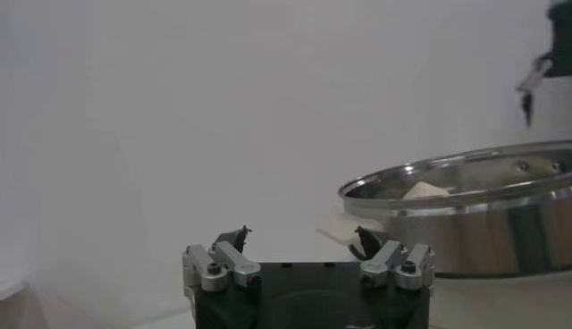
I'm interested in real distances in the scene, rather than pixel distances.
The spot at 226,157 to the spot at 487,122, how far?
68.6 centimetres
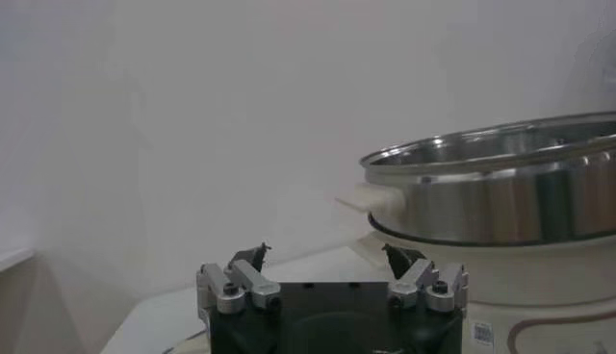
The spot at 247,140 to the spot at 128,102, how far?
23.9 centimetres
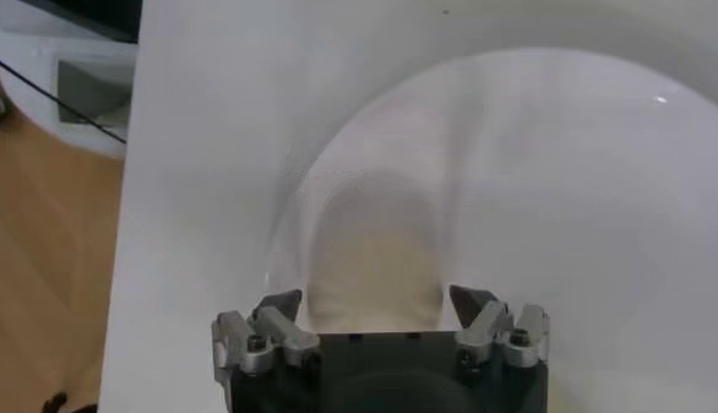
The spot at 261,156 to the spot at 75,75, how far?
79.7 centimetres
